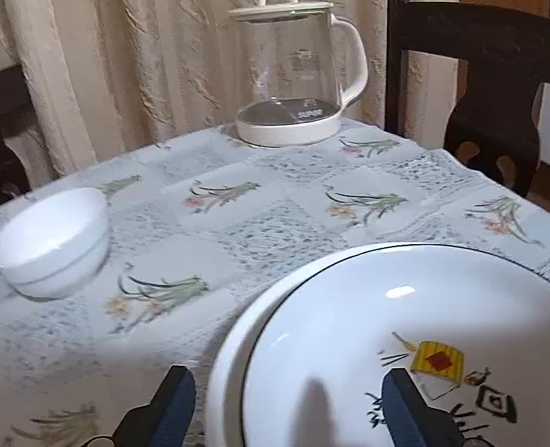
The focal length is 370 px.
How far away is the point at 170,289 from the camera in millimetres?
261

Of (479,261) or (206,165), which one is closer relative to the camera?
(479,261)

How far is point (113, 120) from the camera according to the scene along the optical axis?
61.4cm

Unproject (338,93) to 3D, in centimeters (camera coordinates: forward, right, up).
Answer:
(50.1, 8.7, 18.6)

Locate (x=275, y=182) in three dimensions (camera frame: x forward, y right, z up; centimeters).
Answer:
(38.5, 0.0, 4.3)

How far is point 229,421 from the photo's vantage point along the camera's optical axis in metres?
0.13

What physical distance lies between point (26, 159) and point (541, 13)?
7.285ft

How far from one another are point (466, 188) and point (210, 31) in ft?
2.13

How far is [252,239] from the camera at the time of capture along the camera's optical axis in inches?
11.98

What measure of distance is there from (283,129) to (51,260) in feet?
1.03

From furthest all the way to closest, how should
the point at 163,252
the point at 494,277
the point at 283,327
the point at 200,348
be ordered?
the point at 163,252 > the point at 200,348 > the point at 494,277 > the point at 283,327

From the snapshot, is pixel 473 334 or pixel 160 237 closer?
pixel 473 334

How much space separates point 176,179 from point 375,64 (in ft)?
2.36

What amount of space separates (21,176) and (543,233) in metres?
0.84

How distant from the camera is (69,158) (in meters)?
0.59

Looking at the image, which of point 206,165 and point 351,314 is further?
point 206,165

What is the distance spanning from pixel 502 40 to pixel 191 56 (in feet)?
2.04

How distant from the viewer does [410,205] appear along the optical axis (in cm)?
32.5

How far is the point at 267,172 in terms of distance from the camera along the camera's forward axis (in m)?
0.41

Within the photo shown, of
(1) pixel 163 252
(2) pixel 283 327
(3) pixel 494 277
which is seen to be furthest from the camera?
(1) pixel 163 252

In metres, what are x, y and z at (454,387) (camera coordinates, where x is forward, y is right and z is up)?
(0.148, 0.085, -0.075)

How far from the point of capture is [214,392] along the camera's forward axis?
0.15 metres

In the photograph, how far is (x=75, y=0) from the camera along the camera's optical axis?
48.1 cm
